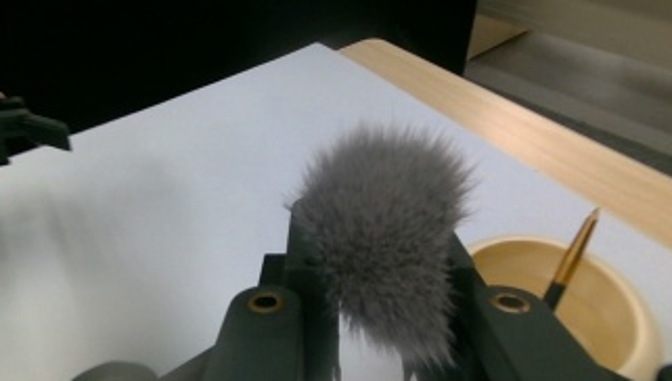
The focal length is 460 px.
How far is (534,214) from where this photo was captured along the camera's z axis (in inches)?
14.99

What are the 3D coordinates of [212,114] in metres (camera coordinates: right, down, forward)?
(-0.152, -0.094, 0.555)

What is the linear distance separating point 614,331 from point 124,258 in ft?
1.179

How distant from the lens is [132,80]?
84.8cm

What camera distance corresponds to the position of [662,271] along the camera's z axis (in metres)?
0.328

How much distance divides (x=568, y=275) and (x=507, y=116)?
34.1 centimetres

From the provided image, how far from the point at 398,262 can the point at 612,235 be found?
1.166 feet

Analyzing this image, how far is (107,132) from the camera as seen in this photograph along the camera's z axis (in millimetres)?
549

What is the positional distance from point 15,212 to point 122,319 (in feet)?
0.701

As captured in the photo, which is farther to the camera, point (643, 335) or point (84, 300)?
point (84, 300)

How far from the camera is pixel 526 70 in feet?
5.993

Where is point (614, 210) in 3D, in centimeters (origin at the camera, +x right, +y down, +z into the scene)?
(24.3, 1.8, 40.4)

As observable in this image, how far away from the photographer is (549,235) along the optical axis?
1.189 feet

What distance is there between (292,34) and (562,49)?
1.381 meters

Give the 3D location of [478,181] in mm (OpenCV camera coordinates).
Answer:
(129, -8, 418)

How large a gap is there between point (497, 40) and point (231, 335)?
2156mm

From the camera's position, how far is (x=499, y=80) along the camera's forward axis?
1792 mm

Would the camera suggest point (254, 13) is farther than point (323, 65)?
Yes

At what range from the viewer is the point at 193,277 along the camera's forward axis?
1.197 feet

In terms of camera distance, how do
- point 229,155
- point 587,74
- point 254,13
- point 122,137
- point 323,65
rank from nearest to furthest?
point 229,155, point 122,137, point 323,65, point 254,13, point 587,74

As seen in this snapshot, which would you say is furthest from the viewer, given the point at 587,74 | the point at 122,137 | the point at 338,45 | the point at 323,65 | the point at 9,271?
the point at 587,74

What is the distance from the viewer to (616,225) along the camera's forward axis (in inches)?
14.35

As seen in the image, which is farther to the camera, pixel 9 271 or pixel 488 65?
pixel 488 65
